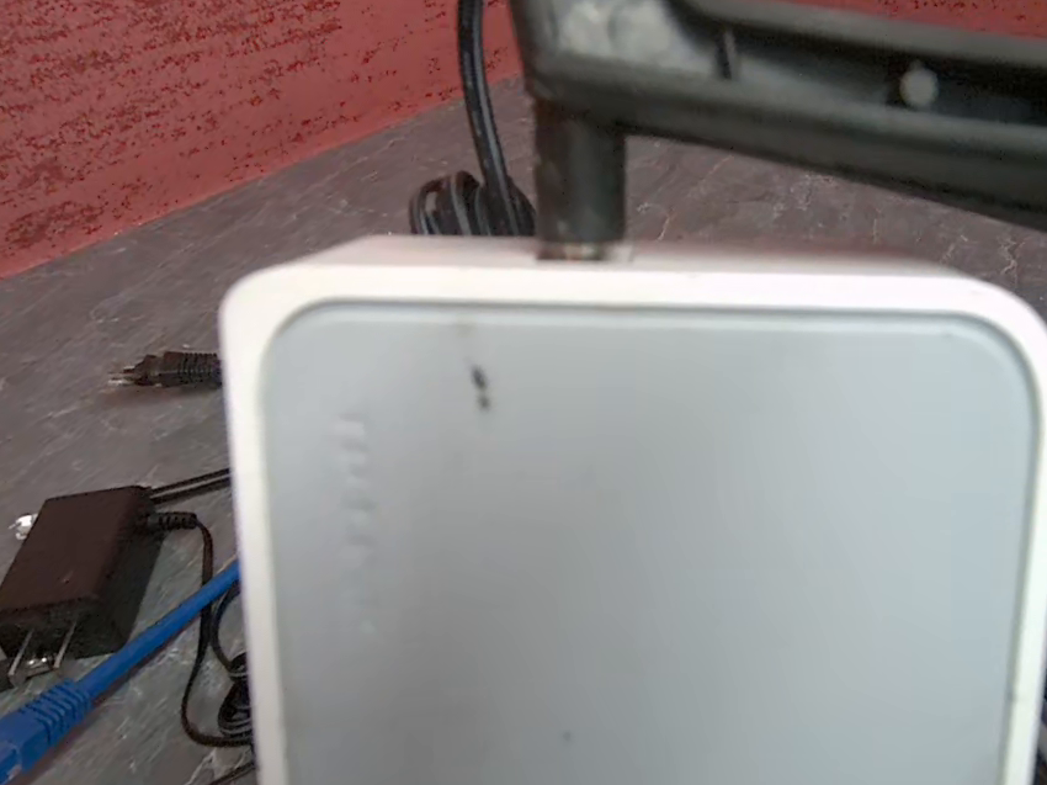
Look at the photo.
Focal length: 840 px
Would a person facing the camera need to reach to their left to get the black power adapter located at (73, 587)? no
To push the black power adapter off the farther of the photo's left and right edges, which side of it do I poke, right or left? left
